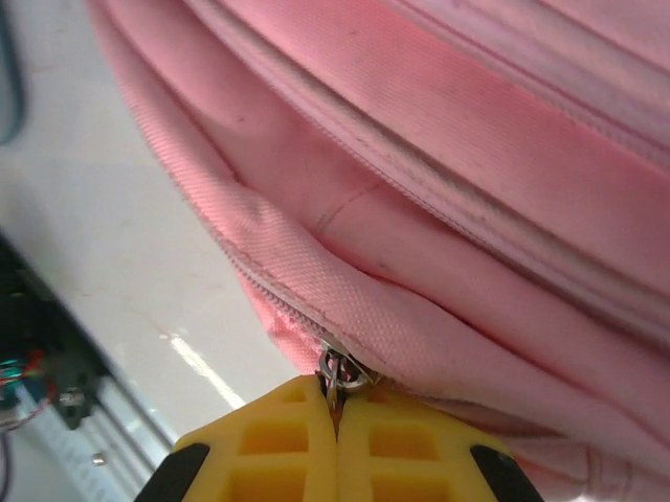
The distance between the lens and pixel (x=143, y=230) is 26.1 cm.
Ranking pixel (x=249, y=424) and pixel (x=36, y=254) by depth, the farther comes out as pixel (x=36, y=254).
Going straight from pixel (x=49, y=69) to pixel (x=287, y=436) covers 34.0 cm.
